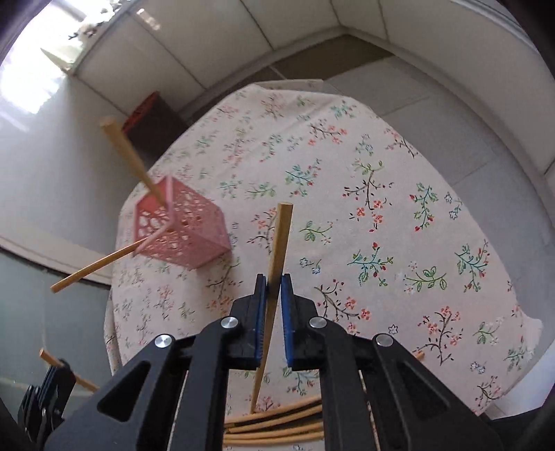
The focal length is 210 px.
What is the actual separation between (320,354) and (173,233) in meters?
0.18

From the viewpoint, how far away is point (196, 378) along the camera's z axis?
50 millimetres

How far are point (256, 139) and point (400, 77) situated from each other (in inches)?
26.89

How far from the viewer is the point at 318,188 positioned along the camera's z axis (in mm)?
239

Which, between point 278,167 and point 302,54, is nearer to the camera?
point 278,167

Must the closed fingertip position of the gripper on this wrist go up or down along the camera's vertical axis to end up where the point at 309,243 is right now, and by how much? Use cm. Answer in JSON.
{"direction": "up", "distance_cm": 2.2}

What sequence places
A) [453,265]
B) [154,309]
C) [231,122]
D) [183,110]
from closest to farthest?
1. [453,265]
2. [154,309]
3. [231,122]
4. [183,110]

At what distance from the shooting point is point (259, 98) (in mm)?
331

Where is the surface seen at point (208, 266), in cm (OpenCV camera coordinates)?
(-8.6, 4.9, 27.2)

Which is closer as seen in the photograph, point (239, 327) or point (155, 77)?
point (239, 327)

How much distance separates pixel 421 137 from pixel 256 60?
87.2 cm

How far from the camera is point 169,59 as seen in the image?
2.186ft

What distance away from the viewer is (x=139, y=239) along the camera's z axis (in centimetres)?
20.8

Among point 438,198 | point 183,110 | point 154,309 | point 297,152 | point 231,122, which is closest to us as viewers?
point 438,198

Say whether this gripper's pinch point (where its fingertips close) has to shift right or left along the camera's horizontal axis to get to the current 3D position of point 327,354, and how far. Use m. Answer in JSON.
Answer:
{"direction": "right", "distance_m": 0.017}

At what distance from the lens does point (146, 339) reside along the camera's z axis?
0.28m

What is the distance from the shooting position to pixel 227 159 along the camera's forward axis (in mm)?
324

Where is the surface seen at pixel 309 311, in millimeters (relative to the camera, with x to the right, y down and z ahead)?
(16, 37, 91)

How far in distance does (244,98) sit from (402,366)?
43.6 cm

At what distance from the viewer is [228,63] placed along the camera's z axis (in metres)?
0.81

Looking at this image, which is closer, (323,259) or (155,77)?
(323,259)

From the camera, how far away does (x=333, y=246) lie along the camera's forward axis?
0.21m

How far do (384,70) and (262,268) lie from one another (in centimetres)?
86.5

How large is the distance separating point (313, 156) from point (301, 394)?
0.27 metres

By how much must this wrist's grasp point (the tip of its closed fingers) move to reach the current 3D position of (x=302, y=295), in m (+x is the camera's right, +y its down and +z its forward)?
(0.028, 0.029, 0.077)

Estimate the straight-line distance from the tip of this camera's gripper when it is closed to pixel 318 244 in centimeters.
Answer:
10.1

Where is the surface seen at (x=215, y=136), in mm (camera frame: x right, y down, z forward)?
(-105, -167, 352)
